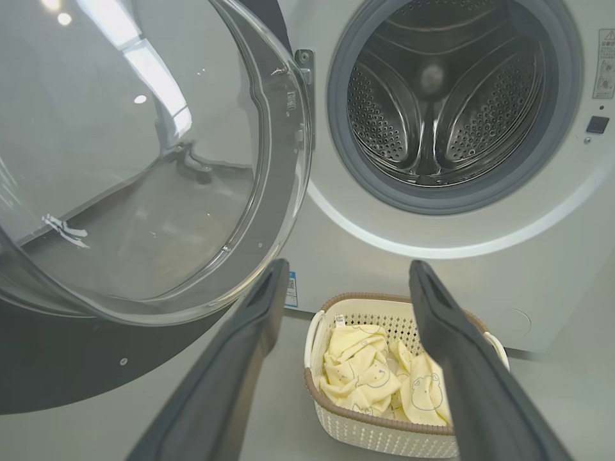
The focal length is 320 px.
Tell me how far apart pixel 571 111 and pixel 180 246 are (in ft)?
1.59

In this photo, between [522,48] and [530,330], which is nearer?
[522,48]

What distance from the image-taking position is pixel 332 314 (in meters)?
0.56

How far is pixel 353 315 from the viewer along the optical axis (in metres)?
0.58

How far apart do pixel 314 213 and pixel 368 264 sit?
134mm

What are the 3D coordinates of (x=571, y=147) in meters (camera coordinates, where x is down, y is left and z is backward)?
(-0.111, -0.351, -0.378)

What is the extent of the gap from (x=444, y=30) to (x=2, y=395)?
0.54 metres

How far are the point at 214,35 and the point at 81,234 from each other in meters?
0.20

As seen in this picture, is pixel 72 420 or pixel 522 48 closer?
pixel 522 48

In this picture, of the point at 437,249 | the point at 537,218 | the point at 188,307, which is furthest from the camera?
the point at 437,249

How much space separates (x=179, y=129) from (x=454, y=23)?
339 millimetres

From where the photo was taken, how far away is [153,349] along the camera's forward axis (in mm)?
344

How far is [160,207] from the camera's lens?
11.81 inches

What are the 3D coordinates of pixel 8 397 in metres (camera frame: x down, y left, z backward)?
(0.120, 0.214, -0.245)

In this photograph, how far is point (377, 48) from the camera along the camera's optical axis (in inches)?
15.62

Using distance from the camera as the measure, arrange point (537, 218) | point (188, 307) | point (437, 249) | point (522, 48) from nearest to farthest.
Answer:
point (188, 307) → point (522, 48) → point (537, 218) → point (437, 249)

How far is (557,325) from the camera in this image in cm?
52.0

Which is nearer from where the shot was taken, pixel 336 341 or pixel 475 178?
pixel 475 178

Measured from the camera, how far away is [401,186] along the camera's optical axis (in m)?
0.50

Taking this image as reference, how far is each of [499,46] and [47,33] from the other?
0.44m

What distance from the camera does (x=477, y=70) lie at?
0.39m

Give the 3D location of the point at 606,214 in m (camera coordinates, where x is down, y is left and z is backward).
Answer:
(-0.022, -0.418, -0.392)

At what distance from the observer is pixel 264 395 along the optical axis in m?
0.57
